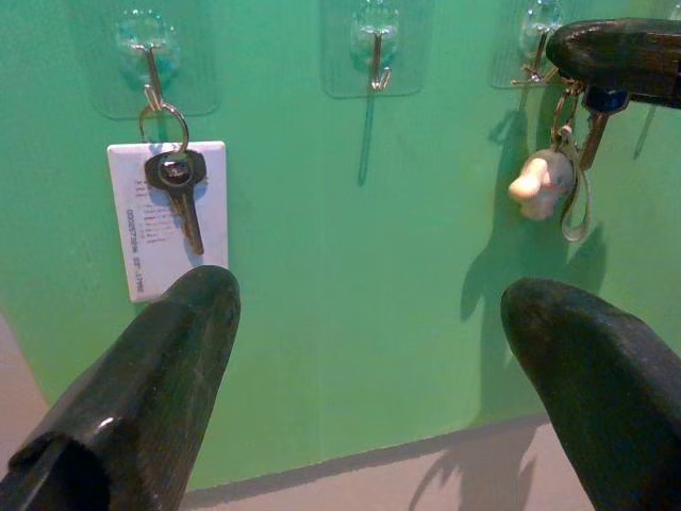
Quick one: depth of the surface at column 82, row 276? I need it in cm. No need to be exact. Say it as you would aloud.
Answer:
Twenty-three centimetres.
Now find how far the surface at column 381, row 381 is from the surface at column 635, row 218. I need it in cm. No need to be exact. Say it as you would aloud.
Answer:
Twenty-two centimetres.
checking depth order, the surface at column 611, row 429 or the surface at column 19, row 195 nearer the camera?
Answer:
The surface at column 611, row 429.
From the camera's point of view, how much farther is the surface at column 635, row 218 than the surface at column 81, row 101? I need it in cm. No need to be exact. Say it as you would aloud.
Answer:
Twelve centimetres.
